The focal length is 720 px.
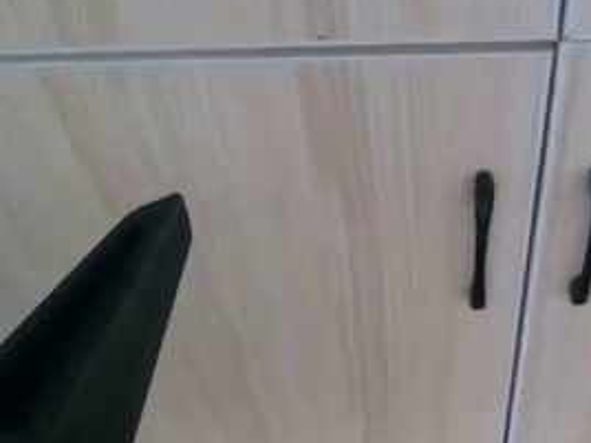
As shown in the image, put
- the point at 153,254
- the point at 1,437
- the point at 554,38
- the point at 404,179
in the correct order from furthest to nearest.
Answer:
the point at 404,179, the point at 554,38, the point at 153,254, the point at 1,437

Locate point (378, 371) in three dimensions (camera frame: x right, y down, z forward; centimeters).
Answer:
(7.8, 13.8, 66.2)

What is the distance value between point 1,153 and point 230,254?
0.524 feet

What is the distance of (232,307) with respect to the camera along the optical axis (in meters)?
0.60

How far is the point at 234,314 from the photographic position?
0.61 meters

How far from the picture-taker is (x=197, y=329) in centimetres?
63.5

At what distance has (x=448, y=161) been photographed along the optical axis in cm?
45.1

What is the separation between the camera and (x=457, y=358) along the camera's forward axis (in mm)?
633

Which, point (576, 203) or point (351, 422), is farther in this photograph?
point (351, 422)

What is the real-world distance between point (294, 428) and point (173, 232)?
0.68 metres

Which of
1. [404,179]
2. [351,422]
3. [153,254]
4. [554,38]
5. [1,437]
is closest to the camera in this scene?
[1,437]

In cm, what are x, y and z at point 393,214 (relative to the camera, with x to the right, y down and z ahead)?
(6.9, -0.4, 49.4)

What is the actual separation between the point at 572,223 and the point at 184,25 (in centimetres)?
28.4

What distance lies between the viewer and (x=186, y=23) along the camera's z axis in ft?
1.29

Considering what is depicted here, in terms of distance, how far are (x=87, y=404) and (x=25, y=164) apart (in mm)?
435

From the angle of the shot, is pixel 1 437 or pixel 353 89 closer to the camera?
pixel 1 437

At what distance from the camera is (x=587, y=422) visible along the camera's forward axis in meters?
0.71

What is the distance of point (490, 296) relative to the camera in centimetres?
55.8

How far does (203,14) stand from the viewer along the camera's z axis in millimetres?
389

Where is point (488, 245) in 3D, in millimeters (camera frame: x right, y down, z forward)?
(140, 17, 510)

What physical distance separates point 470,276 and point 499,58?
0.20 m

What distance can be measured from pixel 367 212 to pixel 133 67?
173 mm

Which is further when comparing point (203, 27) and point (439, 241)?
point (439, 241)
